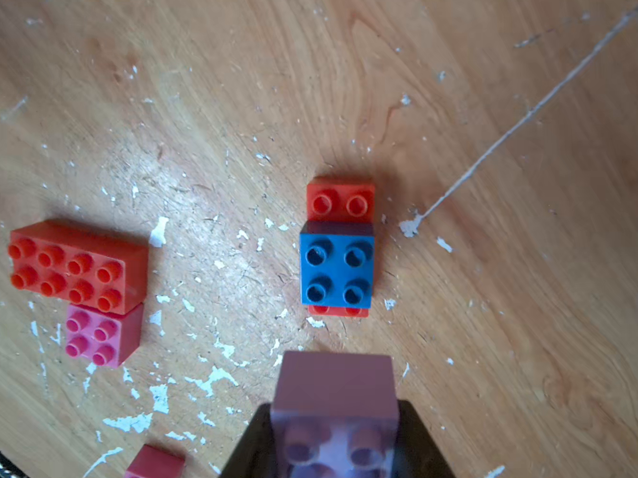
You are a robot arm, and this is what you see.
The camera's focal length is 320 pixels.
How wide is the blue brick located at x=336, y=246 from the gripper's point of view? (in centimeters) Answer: 3.1 centimeters
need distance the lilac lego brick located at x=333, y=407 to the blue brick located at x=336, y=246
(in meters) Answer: 0.065 meters
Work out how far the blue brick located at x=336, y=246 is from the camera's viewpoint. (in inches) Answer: 5.3 inches
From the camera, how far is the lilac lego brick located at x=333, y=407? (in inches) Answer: 3.2 inches
